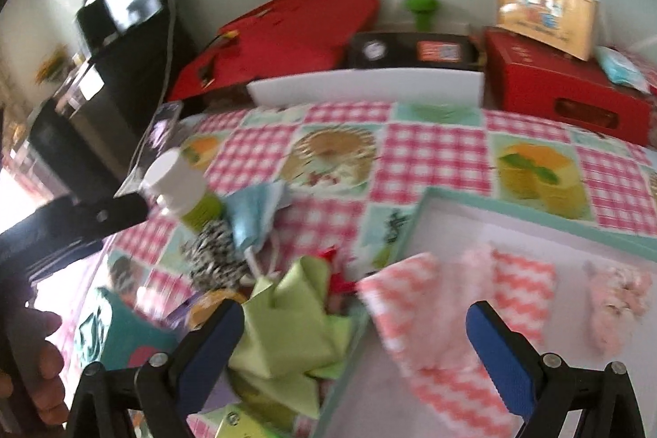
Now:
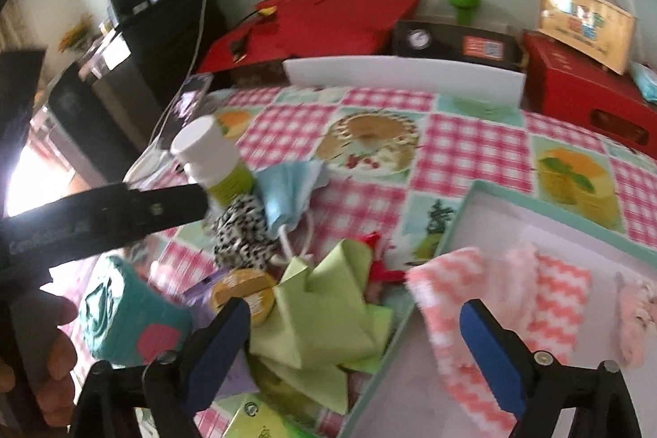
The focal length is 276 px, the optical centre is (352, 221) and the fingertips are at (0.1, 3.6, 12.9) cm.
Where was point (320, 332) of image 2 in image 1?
[285, 344]
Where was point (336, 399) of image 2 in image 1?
[308, 405]
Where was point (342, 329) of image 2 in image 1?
[305, 340]
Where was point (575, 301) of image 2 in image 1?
[539, 296]
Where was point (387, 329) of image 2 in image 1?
[346, 338]
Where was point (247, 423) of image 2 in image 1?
[231, 432]
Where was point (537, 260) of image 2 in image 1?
[495, 259]
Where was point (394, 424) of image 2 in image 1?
[364, 426]
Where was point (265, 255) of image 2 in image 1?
[236, 276]
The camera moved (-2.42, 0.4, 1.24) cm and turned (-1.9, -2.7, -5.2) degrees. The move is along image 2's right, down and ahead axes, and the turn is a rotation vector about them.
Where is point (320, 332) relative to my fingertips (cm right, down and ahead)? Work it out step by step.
In image 1: (285, 344)
Lens distortion: too large to triangulate
Depth by eye ~ 15.8 cm
Right of the camera ~ -2.0 cm
Down from the camera ~ 6.7 cm
Offset = (right, down, depth) - fingertips = (-2.0, 6.7, 15.8) - (0.1, 3.6, 12.9) = (-2.1, 3.1, 2.9) cm
If I closed now, would that point be between the fingertips? no
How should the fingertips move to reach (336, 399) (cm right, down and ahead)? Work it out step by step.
In image 1: (308, 405)
Lens distortion: too large to triangulate
Depth by eye ~ 15.4 cm
Right of the camera ~ -1.1 cm
Down from the camera ~ 11.7 cm
Offset = (right, down, depth) - fingertips = (-1.1, 11.7, 15.4) - (0.1, 3.6, 12.9) = (-1.2, 8.1, 2.5) cm
If I closed now, would that point be between the fingertips? no
